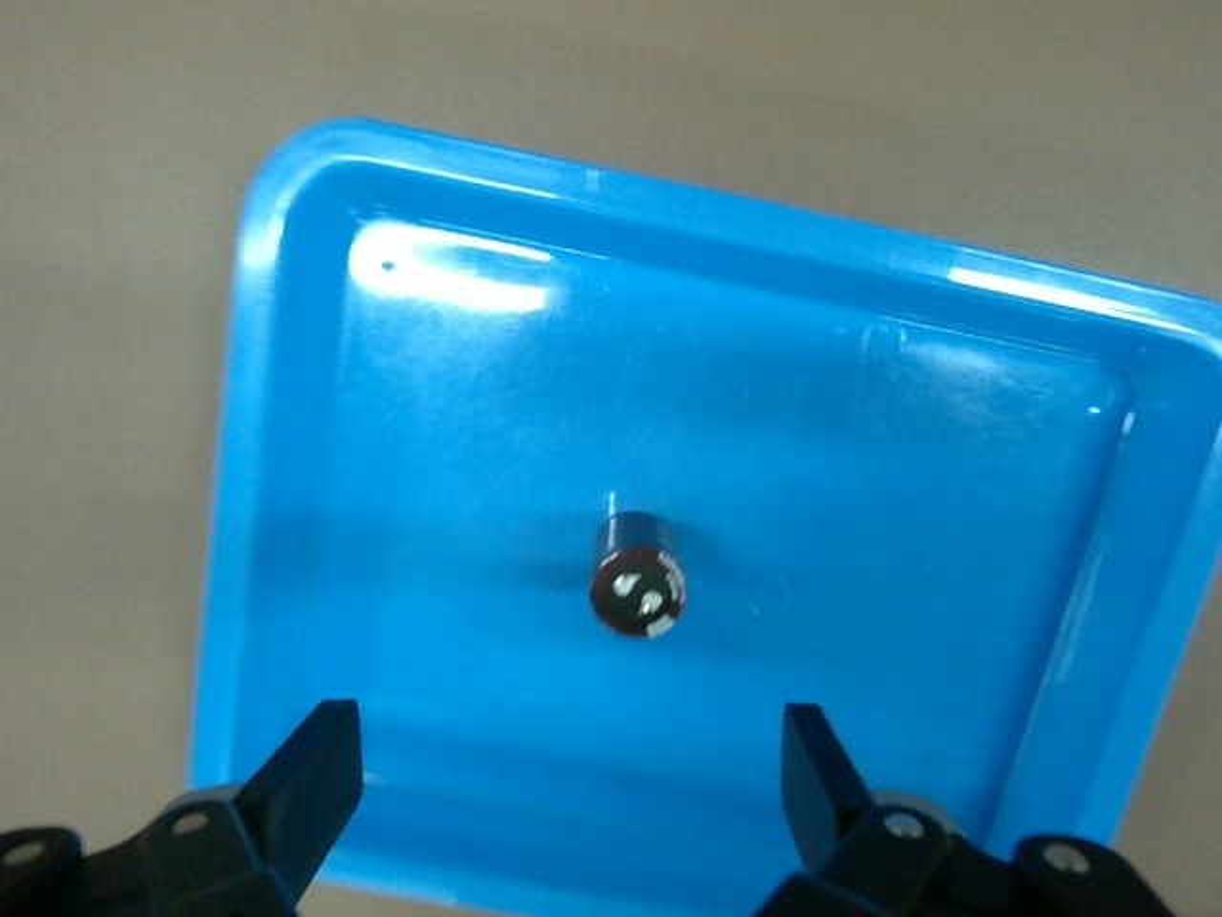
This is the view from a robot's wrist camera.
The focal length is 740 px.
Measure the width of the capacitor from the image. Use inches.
I'd estimate 1.1 in.

